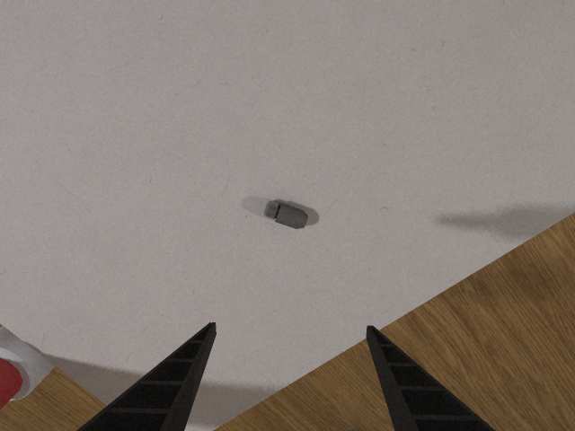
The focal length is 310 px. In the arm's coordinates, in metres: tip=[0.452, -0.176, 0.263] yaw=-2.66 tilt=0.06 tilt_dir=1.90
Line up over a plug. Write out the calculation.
Plug: at (286, 215)
Spot straight below the gripper: (294, 202)
Error right in the picture ≈ -0.007 m
Error up in the picture ≈ -0.007 m
Picture right, in the arm's axes = (cos(yaw), sin(yaw)) = (cos(-2.66), sin(-2.66)) = (-0.886, -0.463)
Picture up, in the arm's axes = (-sin(yaw), cos(yaw)) = (0.463, -0.886)
Move = error right · picture right + error up · picture up = -0.007 · (-0.886, -0.463) + (-0.007) · (0.463, -0.886) = (0.003, 0.009) m
Goal = tip + move = (0.452, -0.176) + (0.003, 0.009) = (0.455, -0.167) m
Length of the move = √(0.003² + 0.009²) = 0.009 m
Lined up already (within 0.02 m)? 0.009 < 0.02, so yes
